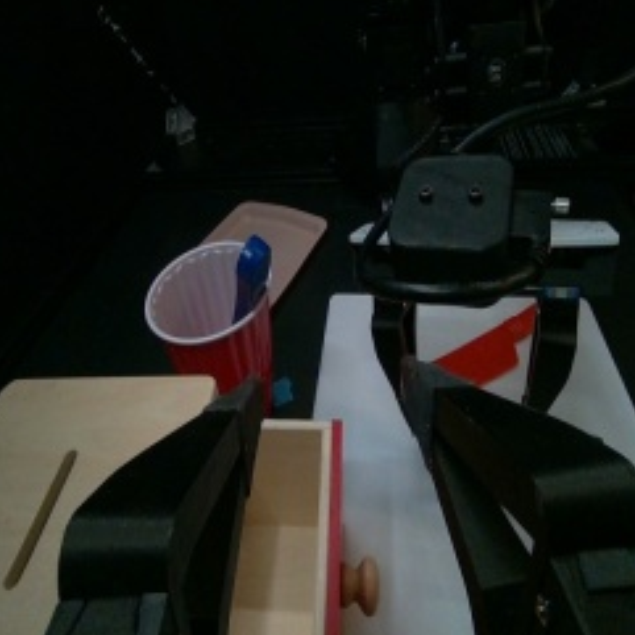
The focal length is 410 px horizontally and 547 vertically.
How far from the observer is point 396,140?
1.833 feet

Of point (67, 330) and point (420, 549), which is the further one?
point (67, 330)

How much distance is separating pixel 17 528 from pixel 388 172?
1.639 feet

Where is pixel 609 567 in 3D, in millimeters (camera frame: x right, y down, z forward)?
(51, 33, 69)

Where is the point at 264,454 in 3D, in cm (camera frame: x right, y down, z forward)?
(-3.3, 6.5, 25.6)

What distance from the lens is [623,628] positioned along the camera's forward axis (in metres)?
0.06

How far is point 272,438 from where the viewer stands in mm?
249

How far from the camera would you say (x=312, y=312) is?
0.45 meters

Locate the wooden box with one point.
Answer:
[93, 480]

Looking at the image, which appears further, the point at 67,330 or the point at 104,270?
the point at 104,270

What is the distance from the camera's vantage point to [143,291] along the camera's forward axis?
0.51m

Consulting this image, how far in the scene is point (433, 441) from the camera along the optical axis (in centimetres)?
12.3

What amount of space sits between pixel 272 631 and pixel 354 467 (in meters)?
0.11

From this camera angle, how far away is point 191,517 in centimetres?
8.0

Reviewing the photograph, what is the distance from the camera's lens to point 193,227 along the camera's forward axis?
59.0 centimetres

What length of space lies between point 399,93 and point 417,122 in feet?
0.12

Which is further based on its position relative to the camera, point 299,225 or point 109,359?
point 299,225

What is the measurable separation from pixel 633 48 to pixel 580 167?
0.21m
